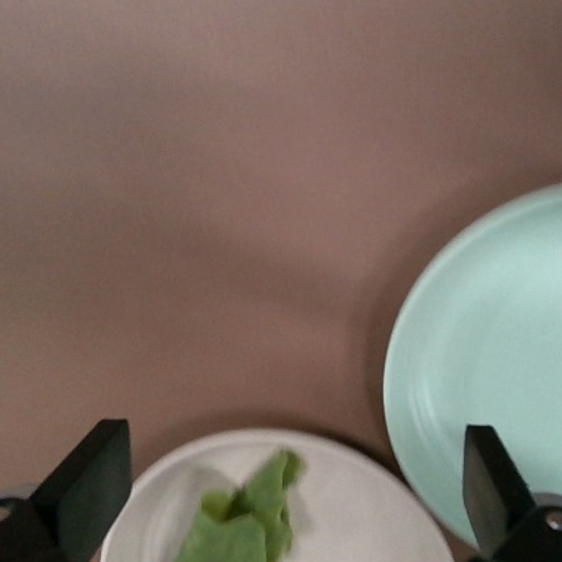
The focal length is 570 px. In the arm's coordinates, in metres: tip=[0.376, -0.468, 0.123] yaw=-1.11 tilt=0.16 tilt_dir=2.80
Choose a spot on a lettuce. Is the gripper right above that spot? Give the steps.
Lettuce: at (240, 531)
Spot straight below the gripper: (344, 306)
Offset right in the image ≈ -0.056 m
Offset up in the image ≈ -0.123 m
Image right, in the arm's axes = (cos(yaw), sin(yaw)) = (cos(-1.11), sin(-1.11)) = (0.445, -0.896)
Image up, in the arm's axes = (-sin(yaw), cos(yaw)) = (0.896, 0.445)
Move = offset right × image right + offset up × image up = -0.056 × (0.445, -0.896) + (-0.123) × (0.896, 0.445) = (-0.135, -0.005) m
Target = tip + move = (0.376, -0.468) + (-0.135, -0.005) = (0.241, -0.473) m
Distance to move = √((-0.135)² + (-0.005)²) = 0.135 m
Lined up (within 0.02 m)? 0.135 ≥ 0.02, so no
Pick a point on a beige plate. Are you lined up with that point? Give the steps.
Beige plate: at (359, 517)
Spot straight below the gripper: (344, 306)
Offset right in the image ≈ 0.007 m
Offset up in the image ≈ -0.118 m
Image right, in the arm's axes = (cos(yaw), sin(yaw)) = (cos(-1.11), sin(-1.11)) = (0.445, -0.896)
Image up, in the arm's axes = (-sin(yaw), cos(yaw)) = (0.896, 0.445)
Move = offset right × image right + offset up × image up = 0.007 × (0.445, -0.896) + (-0.118) × (0.896, 0.445) = (-0.103, -0.059) m
Target = tip + move = (0.376, -0.468) + (-0.103, -0.059) = (0.273, -0.527) m
Distance to move = √((-0.103)² + (-0.059)²) = 0.119 m
Lined up (within 0.02 m)? 0.119 ≥ 0.02, so no
